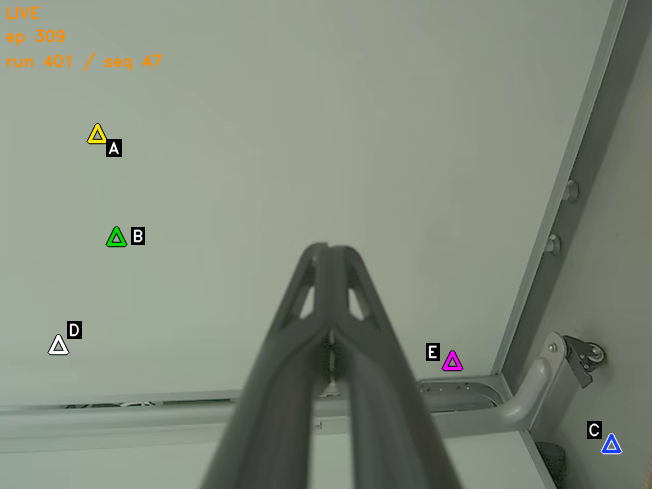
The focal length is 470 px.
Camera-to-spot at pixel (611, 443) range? approx. 0.72 metres
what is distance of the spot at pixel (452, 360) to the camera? approx. 0.92 metres
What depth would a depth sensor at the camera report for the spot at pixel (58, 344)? approx. 0.78 metres
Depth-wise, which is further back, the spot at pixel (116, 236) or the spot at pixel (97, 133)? the spot at pixel (116, 236)
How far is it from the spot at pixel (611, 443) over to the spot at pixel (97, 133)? approx. 0.85 metres
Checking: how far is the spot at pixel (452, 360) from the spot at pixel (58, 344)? approx. 0.70 metres
